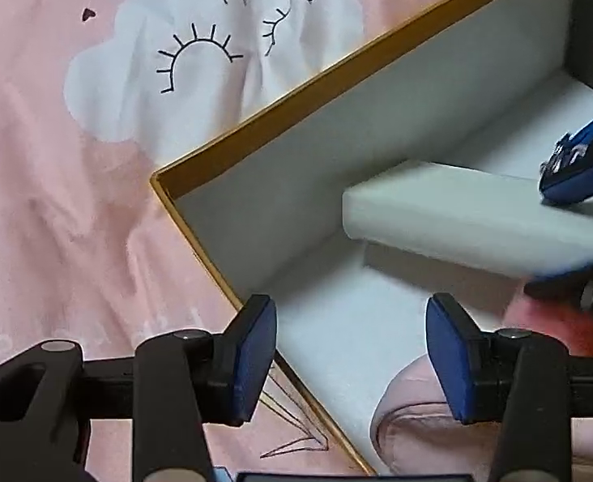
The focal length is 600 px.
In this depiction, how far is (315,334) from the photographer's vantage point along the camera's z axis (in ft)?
0.955

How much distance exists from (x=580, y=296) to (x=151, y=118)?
26.9 cm

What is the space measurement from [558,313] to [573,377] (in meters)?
0.124

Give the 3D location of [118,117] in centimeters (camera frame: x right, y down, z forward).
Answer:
(-11.0, -7.3, 35.5)

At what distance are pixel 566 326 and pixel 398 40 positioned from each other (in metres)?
0.129

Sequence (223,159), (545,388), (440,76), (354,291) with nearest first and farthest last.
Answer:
(545,388) → (223,159) → (440,76) → (354,291)

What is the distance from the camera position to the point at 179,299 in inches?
12.69

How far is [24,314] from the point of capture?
11.10 inches

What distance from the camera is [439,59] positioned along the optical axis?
0.254 meters

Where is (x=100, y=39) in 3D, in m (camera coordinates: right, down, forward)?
(-0.131, -0.128, 0.368)

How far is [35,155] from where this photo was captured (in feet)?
1.144

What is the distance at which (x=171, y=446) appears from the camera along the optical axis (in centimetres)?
7.5

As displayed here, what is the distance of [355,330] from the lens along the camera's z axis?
0.288 metres

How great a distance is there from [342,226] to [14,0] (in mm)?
372

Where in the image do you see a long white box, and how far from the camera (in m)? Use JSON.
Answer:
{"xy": [473, 216], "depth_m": 0.238}

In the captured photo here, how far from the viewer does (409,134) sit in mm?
282

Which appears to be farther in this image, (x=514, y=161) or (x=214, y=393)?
(x=514, y=161)

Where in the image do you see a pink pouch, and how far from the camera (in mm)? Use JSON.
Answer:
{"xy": [416, 419], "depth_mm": 203}
